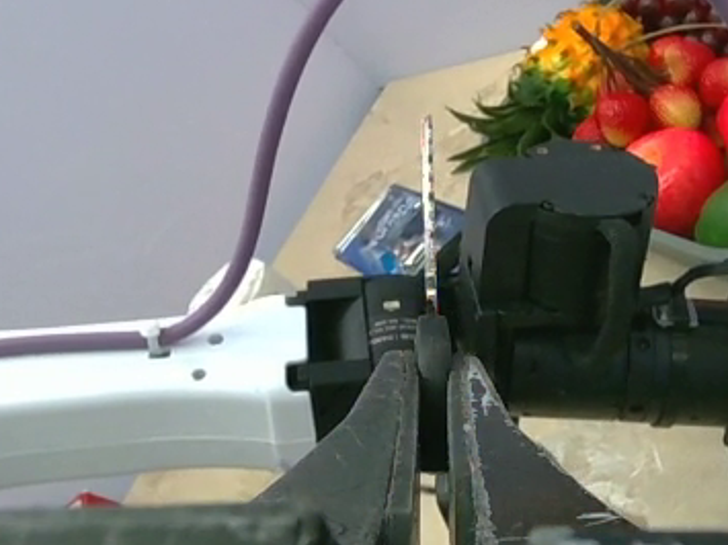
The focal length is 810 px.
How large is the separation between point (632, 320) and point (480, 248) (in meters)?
0.08

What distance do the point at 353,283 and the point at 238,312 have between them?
49mm

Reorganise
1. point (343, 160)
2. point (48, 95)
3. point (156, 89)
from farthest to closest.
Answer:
point (343, 160), point (156, 89), point (48, 95)

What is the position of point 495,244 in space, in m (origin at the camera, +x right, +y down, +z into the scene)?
(0.049, -0.010, 0.297)

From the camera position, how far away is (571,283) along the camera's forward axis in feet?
1.00

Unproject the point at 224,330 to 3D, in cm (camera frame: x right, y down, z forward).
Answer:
(-5.5, 2.3, 32.9)

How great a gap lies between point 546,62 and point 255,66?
459 mm

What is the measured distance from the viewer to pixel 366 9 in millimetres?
962

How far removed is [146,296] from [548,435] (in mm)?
526

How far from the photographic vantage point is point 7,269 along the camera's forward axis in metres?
0.83

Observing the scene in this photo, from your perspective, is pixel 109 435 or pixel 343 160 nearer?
pixel 109 435

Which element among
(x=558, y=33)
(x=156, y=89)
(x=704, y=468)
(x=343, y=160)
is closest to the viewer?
(x=704, y=468)

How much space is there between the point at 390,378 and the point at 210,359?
0.20m

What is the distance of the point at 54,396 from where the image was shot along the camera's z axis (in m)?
0.31

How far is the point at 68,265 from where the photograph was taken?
861 millimetres

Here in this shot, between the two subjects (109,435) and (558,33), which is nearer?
(109,435)

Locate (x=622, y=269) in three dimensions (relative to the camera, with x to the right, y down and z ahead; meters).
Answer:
(0.096, -0.001, 0.291)

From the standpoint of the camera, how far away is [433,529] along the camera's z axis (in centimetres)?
54.6

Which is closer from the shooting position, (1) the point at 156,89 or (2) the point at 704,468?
(2) the point at 704,468

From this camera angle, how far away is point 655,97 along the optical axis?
544mm

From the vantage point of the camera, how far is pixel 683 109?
53.0cm

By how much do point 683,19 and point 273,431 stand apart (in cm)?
49.4

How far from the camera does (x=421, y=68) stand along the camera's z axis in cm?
100.3
